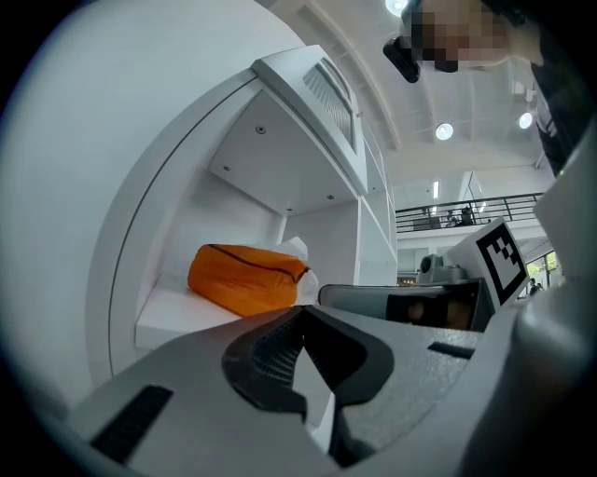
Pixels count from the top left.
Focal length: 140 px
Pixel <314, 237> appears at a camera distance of 13.1 inches.
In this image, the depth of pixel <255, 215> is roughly 14.8 inches.
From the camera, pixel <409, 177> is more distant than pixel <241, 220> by 129.3 inches.
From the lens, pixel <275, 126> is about 6.3 inches away.
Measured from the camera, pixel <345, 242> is 10.7 inches away.
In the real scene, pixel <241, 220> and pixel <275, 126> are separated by 9.6 inches, point to point.
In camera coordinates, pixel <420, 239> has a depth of 118.0 inches.
